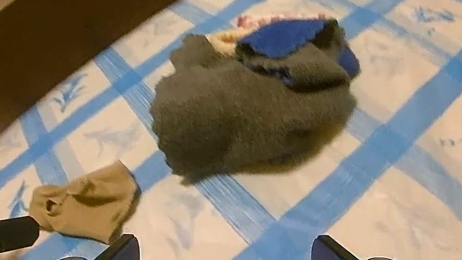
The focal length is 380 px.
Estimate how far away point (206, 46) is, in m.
0.337
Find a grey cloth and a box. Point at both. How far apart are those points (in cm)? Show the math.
Grey cloth: at (222, 116), depth ≈ 25.9 cm
Box: at (54, 4), depth ≈ 36.7 cm
Offset in the image plane ≈ 22.9 cm
Depth offset = 36.7 − 25.9 = 10.8 cm
Straight-line distance = √(offset in the image plane² + depth offset²) = √(22.9² + 10.8²) = 25.3 cm
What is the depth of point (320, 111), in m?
0.266
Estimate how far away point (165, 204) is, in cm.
28.9
